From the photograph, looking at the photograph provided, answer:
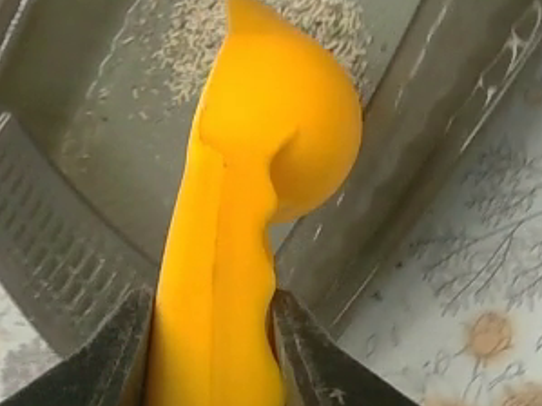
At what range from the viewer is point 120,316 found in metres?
0.126

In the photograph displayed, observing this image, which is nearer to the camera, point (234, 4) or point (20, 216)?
point (234, 4)

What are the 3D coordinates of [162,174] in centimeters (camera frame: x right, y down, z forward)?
(-6.4, -1.6, 41.4)

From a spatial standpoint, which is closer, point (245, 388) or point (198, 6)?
point (245, 388)

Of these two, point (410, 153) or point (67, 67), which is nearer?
point (410, 153)

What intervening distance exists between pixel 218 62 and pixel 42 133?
272mm

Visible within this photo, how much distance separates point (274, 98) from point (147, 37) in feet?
0.867

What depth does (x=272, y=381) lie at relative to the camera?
11.7cm

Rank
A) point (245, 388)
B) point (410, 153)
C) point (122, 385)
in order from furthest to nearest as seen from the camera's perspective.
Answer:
point (410, 153) → point (245, 388) → point (122, 385)

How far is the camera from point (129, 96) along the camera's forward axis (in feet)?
1.424

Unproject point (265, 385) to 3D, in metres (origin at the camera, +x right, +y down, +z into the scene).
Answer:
(-0.001, 0.030, 0.116)

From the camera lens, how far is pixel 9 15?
0.369 meters

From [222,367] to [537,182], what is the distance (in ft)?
0.763

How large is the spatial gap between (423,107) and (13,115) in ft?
0.771

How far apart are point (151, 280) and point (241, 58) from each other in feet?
0.499

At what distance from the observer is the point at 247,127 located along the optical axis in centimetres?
18.3

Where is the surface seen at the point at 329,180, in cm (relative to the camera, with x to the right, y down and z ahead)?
(1.6, -0.6, 20.1)

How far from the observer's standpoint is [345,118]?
20.1 centimetres

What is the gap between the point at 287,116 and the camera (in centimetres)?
18.9

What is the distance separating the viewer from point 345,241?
265mm

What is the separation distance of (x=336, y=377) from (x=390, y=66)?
167 mm

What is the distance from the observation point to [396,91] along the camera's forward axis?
9.65 inches

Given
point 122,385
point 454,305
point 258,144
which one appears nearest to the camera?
point 122,385
